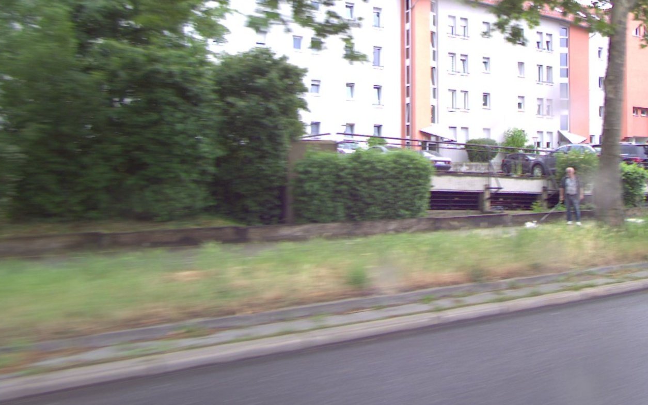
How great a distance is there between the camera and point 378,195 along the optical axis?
12438mm

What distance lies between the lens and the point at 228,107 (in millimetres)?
12591

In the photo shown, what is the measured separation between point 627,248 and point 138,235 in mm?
8607

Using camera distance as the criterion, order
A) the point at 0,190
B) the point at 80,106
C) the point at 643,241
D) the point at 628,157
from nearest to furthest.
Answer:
the point at 643,241 → the point at 0,190 → the point at 80,106 → the point at 628,157

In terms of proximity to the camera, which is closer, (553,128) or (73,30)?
(73,30)

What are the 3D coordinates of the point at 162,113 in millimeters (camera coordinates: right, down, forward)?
(-3156, -1713, 10577)

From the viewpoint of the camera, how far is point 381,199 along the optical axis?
41.3ft

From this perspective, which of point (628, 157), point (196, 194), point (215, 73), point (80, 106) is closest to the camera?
point (80, 106)

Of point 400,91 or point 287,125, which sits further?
point 400,91

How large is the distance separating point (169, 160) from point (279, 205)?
10.5ft

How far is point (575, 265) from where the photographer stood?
6233 mm

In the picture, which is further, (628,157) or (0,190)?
(628,157)

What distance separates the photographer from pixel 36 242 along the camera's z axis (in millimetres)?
9828

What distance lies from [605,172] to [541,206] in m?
6.79

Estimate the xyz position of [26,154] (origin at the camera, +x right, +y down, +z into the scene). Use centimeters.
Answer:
(-535, -86, 1009)

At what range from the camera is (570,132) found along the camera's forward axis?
1592 inches

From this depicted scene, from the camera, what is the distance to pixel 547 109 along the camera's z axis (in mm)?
40667

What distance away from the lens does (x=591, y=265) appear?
6.34 metres

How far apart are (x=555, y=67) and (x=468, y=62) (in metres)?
9.36

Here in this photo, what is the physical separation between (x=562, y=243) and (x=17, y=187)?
980 centimetres

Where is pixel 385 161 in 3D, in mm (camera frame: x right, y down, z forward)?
(1523, -975, 12457)

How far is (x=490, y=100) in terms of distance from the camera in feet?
125

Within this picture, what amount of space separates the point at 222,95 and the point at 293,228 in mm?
3479
